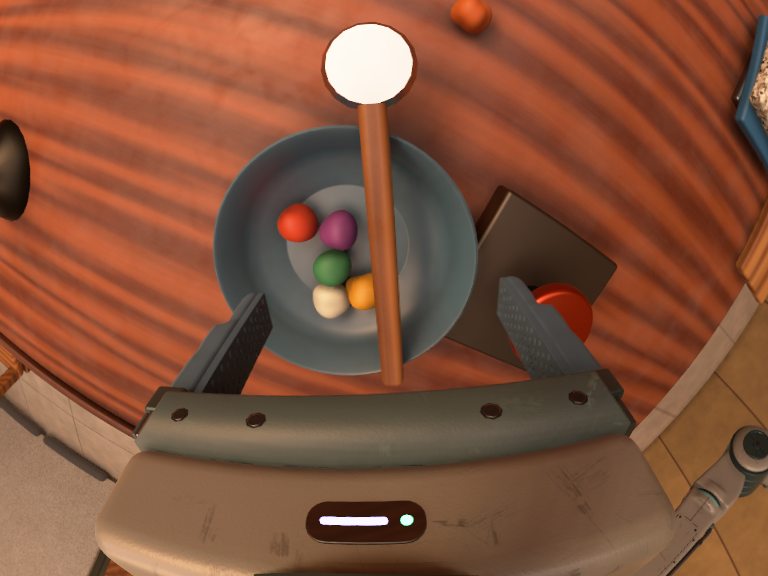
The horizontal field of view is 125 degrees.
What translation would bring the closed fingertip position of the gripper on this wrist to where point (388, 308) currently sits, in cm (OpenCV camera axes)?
(0.4, 0.7, 8.4)

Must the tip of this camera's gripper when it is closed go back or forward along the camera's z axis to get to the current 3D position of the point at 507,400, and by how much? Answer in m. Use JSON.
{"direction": "back", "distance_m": 0.094}

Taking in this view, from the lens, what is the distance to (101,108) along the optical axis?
23.3cm

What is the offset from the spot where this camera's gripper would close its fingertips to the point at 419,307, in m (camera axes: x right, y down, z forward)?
(0.032, 0.010, 0.139)

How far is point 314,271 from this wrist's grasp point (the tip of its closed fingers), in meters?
0.128

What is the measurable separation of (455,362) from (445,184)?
0.652 ft

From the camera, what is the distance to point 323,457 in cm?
6.0

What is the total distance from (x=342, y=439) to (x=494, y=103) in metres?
0.275

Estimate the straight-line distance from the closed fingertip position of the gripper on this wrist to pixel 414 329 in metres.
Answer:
0.140

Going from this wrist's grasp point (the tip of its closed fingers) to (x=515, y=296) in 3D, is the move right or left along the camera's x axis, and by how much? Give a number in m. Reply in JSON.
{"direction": "right", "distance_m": 0.056}

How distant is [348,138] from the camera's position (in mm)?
223

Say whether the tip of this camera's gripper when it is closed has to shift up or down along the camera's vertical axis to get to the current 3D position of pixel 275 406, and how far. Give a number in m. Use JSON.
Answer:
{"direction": "down", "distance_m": 0.019}

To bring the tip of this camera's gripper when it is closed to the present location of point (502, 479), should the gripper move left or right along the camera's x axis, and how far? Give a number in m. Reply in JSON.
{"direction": "right", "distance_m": 0.021}

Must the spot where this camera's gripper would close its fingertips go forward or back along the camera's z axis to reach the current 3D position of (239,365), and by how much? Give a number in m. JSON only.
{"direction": "back", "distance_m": 0.037}

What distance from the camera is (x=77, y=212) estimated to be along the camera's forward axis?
10.93 inches

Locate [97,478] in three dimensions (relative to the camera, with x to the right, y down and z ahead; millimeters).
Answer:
(-2151, 1430, 1729)

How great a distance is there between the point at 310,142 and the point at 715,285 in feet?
1.677

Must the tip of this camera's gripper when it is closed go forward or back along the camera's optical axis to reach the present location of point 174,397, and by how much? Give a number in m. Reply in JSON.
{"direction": "back", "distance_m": 0.088}

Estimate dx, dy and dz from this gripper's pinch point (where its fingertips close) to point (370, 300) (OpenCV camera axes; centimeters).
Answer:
(-1.0, 0.3, 12.3)

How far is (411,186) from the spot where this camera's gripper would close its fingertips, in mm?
133
